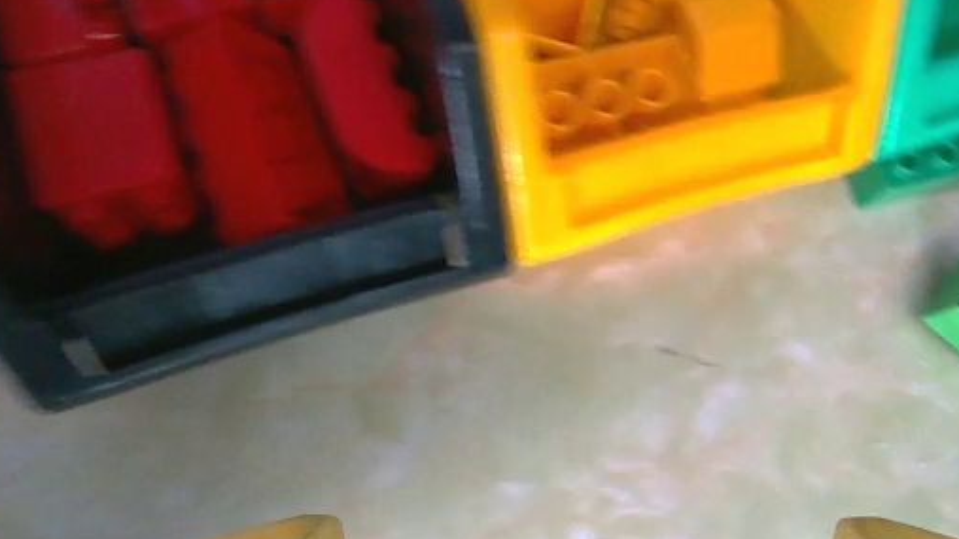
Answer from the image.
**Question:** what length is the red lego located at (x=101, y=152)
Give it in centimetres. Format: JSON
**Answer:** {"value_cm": 4.9}

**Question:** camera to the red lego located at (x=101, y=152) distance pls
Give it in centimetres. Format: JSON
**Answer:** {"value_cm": 18.7}

